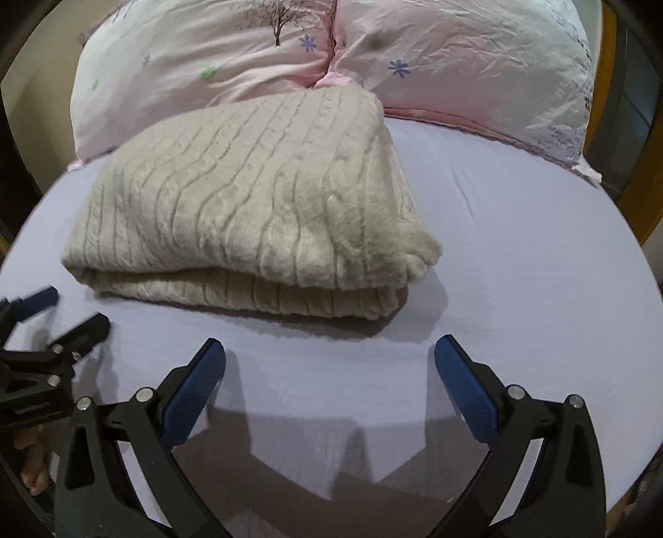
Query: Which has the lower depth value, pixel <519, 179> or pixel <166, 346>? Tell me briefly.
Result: Pixel <166, 346>.
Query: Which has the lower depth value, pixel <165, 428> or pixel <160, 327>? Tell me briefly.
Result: Pixel <165, 428>.
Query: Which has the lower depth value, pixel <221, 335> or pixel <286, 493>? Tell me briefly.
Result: Pixel <286, 493>.
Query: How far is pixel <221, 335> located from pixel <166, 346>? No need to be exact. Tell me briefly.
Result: I get 4 centimeters.
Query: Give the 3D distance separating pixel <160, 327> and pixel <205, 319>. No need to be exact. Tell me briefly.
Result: My estimate is 3 centimeters.
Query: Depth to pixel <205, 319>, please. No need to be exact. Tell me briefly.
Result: I'd estimate 13 centimeters.
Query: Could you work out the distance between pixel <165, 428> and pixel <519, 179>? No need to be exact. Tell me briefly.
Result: It comes to 35 centimeters.
